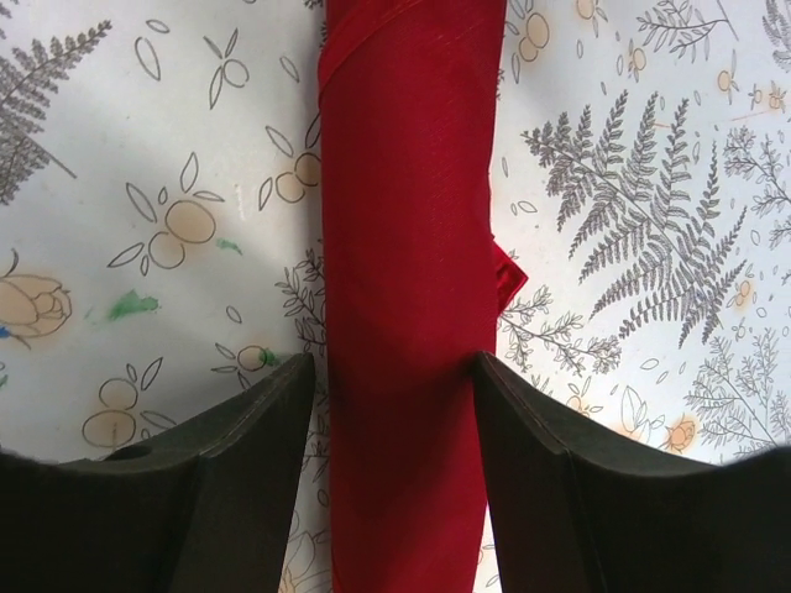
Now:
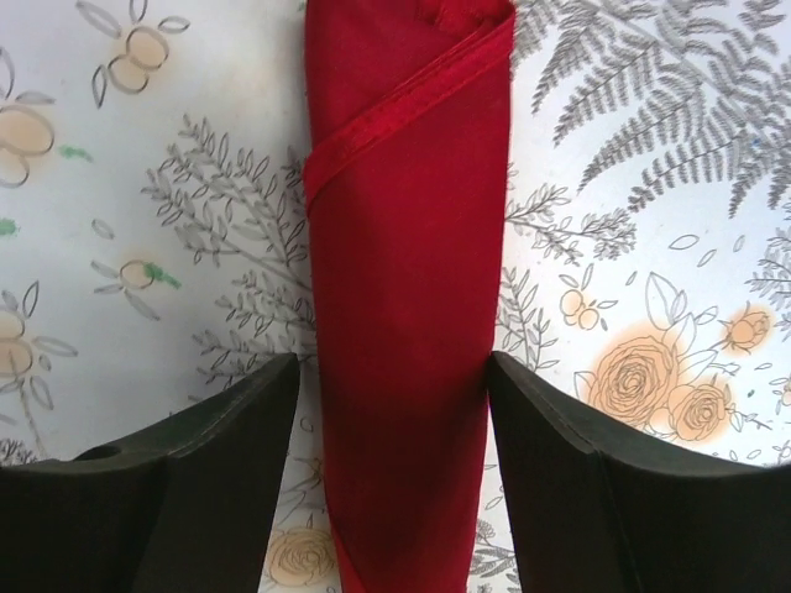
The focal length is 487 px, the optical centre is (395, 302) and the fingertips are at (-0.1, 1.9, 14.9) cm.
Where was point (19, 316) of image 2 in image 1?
[135, 389]
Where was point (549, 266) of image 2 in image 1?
[562, 375]
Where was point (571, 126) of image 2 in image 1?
[591, 270]
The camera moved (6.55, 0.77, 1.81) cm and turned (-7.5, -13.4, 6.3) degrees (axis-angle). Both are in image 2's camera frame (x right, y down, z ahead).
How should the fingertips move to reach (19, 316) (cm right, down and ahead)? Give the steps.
Same point in image 1: (135, 389)
Lens distortion: small
Without the rotation = (135, 389) rotated by (7.5, 13.4, -6.3) degrees = (276, 339)
Shift in x = 276 − 19 = 257 px
Pixels from centre = 276 − 395 = -119 px
Depth = (focal length × move right − pixels from centre × move ahead) / shift = (487 × 6.55 − (-119) × 1.81) / 257 = (3189.85 − (-215.39)) / 257 = 3405.24 / 257 = 13.2 cm
Right of the camera ≈ -10.4 cm
Down from the camera ≈ 0.4 cm
From the fingertips = (right, down, depth) − fingertips = (-10.4, 0.4, 13.2) − (-0.1, 1.9, 14.9) = (-10.3, -1.5, -1.7) cm
Would closing now pinch that exact spot? no
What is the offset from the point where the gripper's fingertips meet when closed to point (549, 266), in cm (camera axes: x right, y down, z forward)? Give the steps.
Same point in image 1: (562, 375)
Lens distortion: small
Without the rotation = (562, 375) rotated by (7.5, 13.4, -6.3) degrees = (705, 288)
Shift in x = 705 − 549 = 156 px
Pixels from centre = 705 − 395 = 310 px
Depth = (focal length × move right − pixels from centre × move ahead) / shift = (487 × 6.55 − 310 × 1.81) / 156 = (3189.85 − 561.1) / 156 = 2628.75 / 156 = 16.9 cm
Right of the camera = (x − centre x) × depth / focal length = (549 − 395) × 16.9 / 487 = 5.3 cm
Down from the camera = (y − centre y) × depth / focal length = (266 − 302) × 16.9 / 487 = -1.2 cm
From the fingertips = (right, down, depth) − fingertips = (5.3, -1.2, 16.9) − (-0.1, 1.9, 14.9) = (5.4, -3.1, 2.0) cm
Would closing now pinch that exact spot? no
